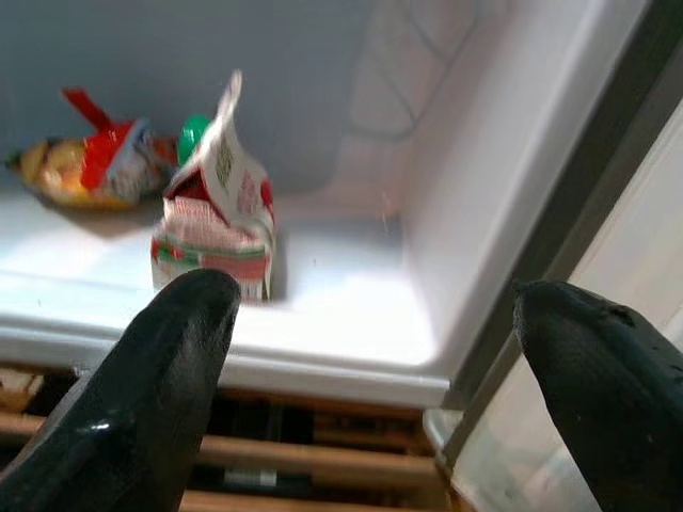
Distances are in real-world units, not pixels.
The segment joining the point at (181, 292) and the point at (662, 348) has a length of 3.2in.
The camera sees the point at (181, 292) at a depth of 3.2in.
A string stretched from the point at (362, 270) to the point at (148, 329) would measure 8.7in.
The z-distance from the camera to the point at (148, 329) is 2.7in.
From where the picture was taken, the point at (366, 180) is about 14.2in away.
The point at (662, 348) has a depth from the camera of 2.6in.
